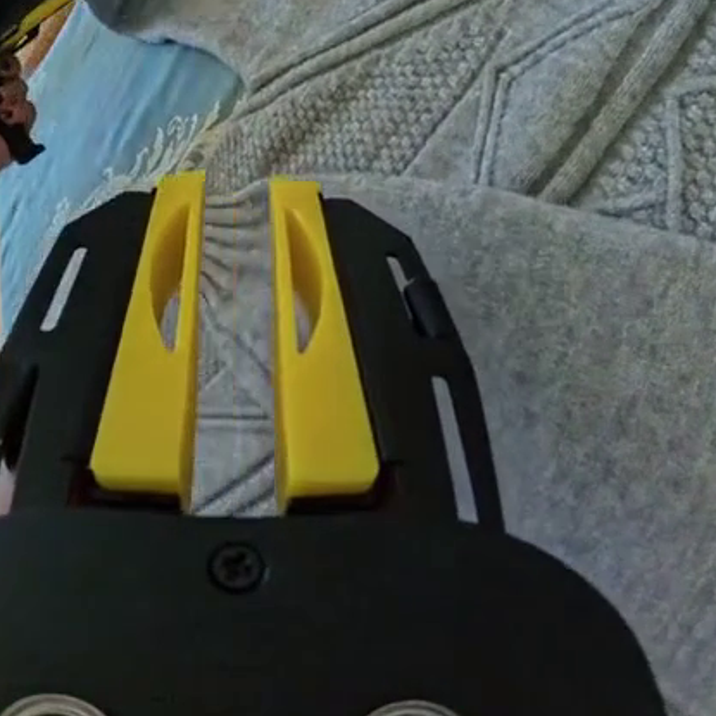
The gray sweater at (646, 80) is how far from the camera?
13.8 centimetres.
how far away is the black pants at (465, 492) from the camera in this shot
I don't see any black pants in this image.
